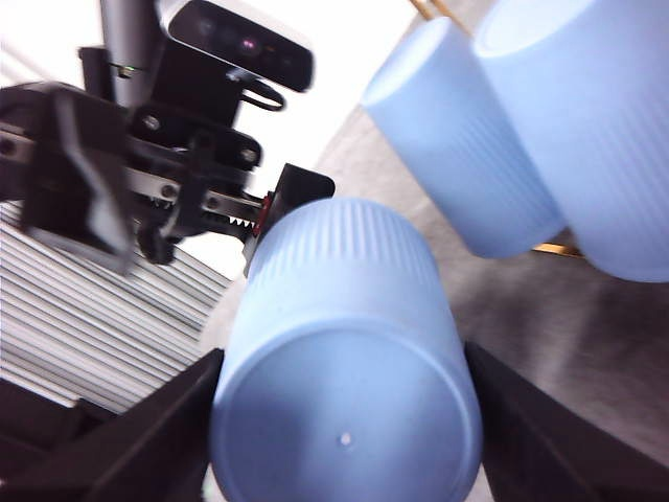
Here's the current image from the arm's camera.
- Which one is more distant from the lens: the cup at (345, 346) or the point at (523, 328)?
a. the point at (523, 328) b. the cup at (345, 346)
- a.
- Need depth of the point at (292, 379) from the camera.
a. 91 mm b. 60 mm c. 138 mm
- a.
- Estimate depth: the point at (370, 304).
a. 92 mm b. 46 mm c. 65 mm d. 33 mm
- a.
- What's the range from the camera to the point at (404, 458)?
a. 94 mm b. 58 mm c. 36 mm d. 22 mm
- a.
